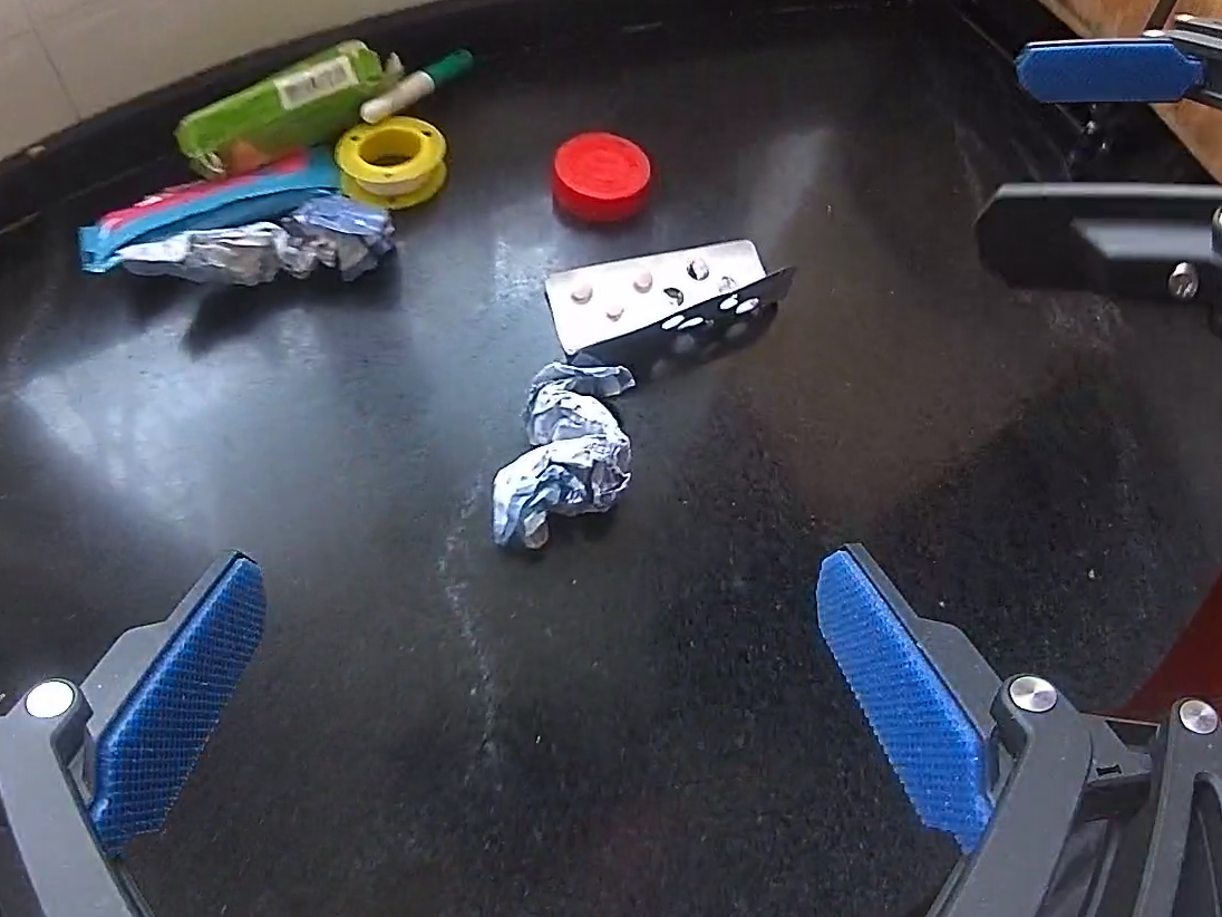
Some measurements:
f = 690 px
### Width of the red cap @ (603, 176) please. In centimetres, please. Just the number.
5.1

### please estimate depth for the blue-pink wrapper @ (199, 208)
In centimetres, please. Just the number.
30.4

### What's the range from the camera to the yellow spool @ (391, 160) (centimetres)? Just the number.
35.4

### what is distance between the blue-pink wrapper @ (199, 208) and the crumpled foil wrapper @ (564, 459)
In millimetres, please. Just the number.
217

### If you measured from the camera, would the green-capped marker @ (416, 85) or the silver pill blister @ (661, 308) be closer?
silver pill blister

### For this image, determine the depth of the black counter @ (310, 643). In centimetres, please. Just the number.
23.2

